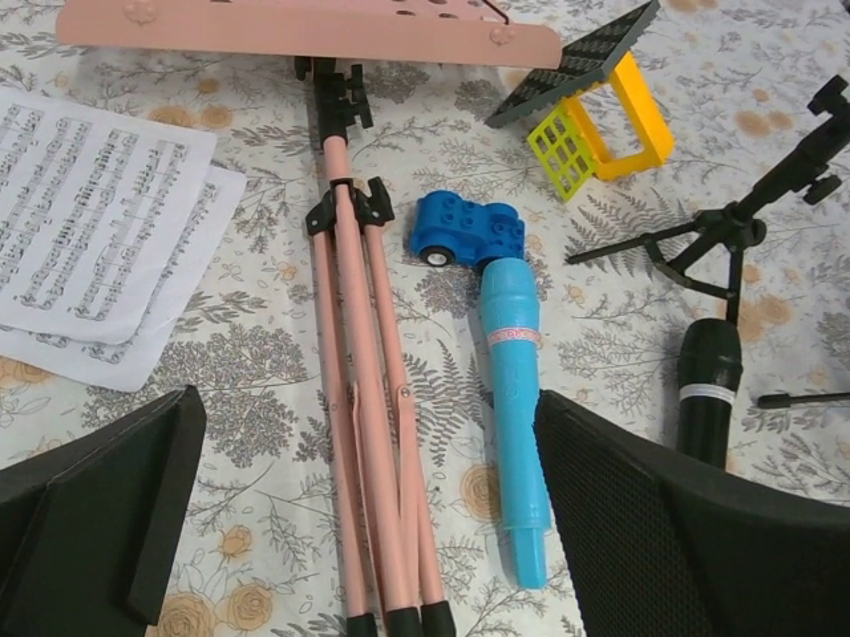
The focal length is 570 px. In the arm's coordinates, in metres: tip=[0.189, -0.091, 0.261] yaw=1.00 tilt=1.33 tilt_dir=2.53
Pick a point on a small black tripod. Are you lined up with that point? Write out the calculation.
Small black tripod: pixel (729, 226)
Spot straight below the gripper: (315, 522)
Offset right in the image ~ 0.297 m
Offset up in the image ~ 0.205 m
Image right, in the arm's axes = (cos(yaw), sin(yaw)) = (cos(1.00), sin(1.00)) = (0.540, 0.841)
Image up, in the arm's axes = (-sin(yaw), cos(yaw)) = (-0.841, 0.540)
Move = offset right * image right + offset up * image up = 0.297 * (0.540, 0.841) + 0.205 * (-0.841, 0.540) = (-0.012, 0.360) m
Target = tip + move = (0.189, -0.091) + (-0.012, 0.360) = (0.177, 0.269) m
Length of the move = sqrt((-0.012)**2 + 0.360**2) = 0.360 m
Lined up (within 0.02 m)? 0.360 >= 0.02, so no
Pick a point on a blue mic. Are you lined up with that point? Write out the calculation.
Blue mic: pixel (510, 304)
Spot straight below the gripper: (315, 522)
Offset right in the image ~ 0.137 m
Offset up in the image ~ 0.153 m
Image right, in the arm's axes = (cos(yaw), sin(yaw)) = (cos(1.00), sin(1.00)) = (0.540, 0.841)
Image up, in the arm's axes = (-sin(yaw), cos(yaw)) = (-0.841, 0.540)
Move = offset right * image right + offset up * image up = 0.137 * (0.540, 0.841) + 0.153 * (-0.841, 0.540) = (-0.055, 0.198) m
Target = tip + move = (0.189, -0.091) + (-0.055, 0.198) = (0.134, 0.107) m
Length of the move = sqrt((-0.055)**2 + 0.198**2) = 0.205 m
Lined up (within 0.02 m)? 0.205 >= 0.02, so no
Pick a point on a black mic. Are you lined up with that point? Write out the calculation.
Black mic: pixel (709, 365)
Spot straight below the gripper: (315, 522)
Offset right in the image ~ 0.290 m
Offset up in the image ~ 0.113 m
Image right, in the arm's axes = (cos(yaw), sin(yaw)) = (cos(1.00), sin(1.00)) = (0.540, 0.841)
Image up, in the arm's axes = (-sin(yaw), cos(yaw)) = (-0.841, 0.540)
Move = offset right * image right + offset up * image up = 0.290 * (0.540, 0.841) + 0.113 * (-0.841, 0.540) = (0.062, 0.305) m
Target = tip + move = (0.189, -0.091) + (0.062, 0.305) = (0.251, 0.214) m
Length of the move = sqrt(0.062**2 + 0.305**2) = 0.311 m
Lined up (within 0.02 m)? 0.311 >= 0.02, so no
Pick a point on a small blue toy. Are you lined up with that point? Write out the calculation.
Small blue toy: pixel (468, 232)
Spot straight below the gripper: (315, 522)
Offset right in the image ~ 0.109 m
Offset up in the image ~ 0.216 m
Image right, in the arm's axes = (cos(yaw), sin(yaw)) = (cos(1.00), sin(1.00)) = (0.540, 0.841)
Image up, in the arm's axes = (-sin(yaw), cos(yaw)) = (-0.841, 0.540)
Move = offset right * image right + offset up * image up = 0.109 * (0.540, 0.841) + 0.216 * (-0.841, 0.540) = (-0.123, 0.208) m
Target = tip + move = (0.189, -0.091) + (-0.123, 0.208) = (0.066, 0.117) m
Length of the move = sqrt((-0.123)**2 + 0.208**2) = 0.242 m
Lined up (within 0.02 m)? 0.242 >= 0.02, so no
